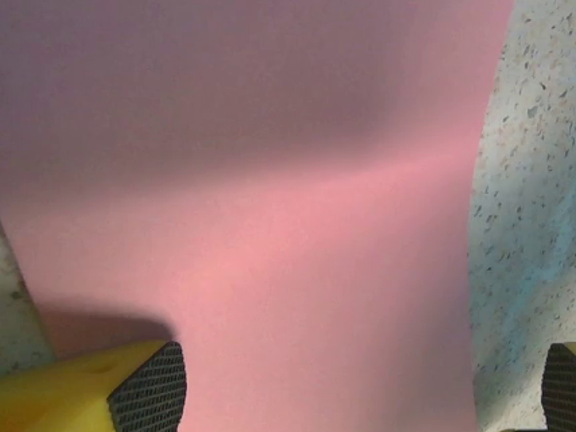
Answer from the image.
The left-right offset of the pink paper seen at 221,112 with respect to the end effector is 0.022 metres to the left.
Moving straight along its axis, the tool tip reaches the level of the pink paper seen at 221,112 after 0.008 metres.
